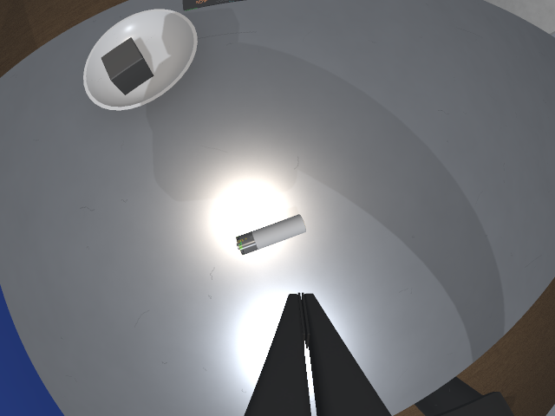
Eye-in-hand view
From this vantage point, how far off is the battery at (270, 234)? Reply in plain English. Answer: About 179mm from the camera.
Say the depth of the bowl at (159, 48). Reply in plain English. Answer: The bowl at (159, 48) sits about 180mm away.
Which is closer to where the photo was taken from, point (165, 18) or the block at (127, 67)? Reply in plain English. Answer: I'd say the block at (127, 67).
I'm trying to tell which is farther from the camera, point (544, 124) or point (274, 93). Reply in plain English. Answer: Point (544, 124).
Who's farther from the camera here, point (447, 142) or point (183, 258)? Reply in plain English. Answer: Point (447, 142) is more distant.
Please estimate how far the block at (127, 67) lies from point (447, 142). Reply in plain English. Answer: 299mm or so.
